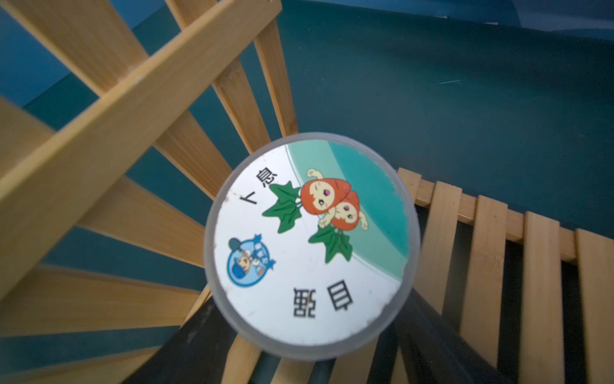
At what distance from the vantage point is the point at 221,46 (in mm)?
100

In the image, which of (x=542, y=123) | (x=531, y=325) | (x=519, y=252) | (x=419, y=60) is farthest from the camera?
(x=419, y=60)

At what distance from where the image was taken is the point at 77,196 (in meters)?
0.07

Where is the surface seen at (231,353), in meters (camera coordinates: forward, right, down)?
(0.138, -0.049, 0.104)

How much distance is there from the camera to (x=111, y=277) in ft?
0.31

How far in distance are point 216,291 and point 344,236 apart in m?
0.05

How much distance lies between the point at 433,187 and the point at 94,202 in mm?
210

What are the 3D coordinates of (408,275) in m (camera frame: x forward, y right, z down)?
(0.073, 0.034, 0.030)

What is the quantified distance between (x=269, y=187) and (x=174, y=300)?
0.10 metres

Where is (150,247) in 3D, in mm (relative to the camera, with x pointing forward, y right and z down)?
(103, -75, 30)

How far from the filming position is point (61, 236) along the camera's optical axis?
6.9 centimetres

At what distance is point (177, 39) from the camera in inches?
3.32

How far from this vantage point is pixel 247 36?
112 millimetres

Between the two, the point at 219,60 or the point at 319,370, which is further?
the point at 319,370

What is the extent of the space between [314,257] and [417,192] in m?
0.14

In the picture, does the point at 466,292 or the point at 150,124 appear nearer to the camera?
the point at 150,124

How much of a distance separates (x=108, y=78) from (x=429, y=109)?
268 millimetres

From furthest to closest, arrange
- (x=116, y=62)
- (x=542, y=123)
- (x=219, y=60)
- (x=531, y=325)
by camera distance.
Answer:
(x=542, y=123), (x=531, y=325), (x=219, y=60), (x=116, y=62)

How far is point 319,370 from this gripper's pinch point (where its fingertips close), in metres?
0.07

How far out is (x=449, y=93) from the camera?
0.25 m

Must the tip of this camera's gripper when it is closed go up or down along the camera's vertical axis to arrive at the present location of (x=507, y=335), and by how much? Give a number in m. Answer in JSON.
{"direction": "down", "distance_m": 0.043}

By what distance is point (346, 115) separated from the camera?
25.3cm

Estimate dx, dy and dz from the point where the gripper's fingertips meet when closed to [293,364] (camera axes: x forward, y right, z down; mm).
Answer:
(37, -9, 55)

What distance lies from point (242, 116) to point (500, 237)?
0.20 metres

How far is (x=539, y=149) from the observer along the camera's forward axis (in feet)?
0.67

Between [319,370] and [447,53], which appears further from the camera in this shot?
[447,53]

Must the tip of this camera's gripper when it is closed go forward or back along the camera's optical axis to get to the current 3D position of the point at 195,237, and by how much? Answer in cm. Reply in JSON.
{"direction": "forward", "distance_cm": 3.3}
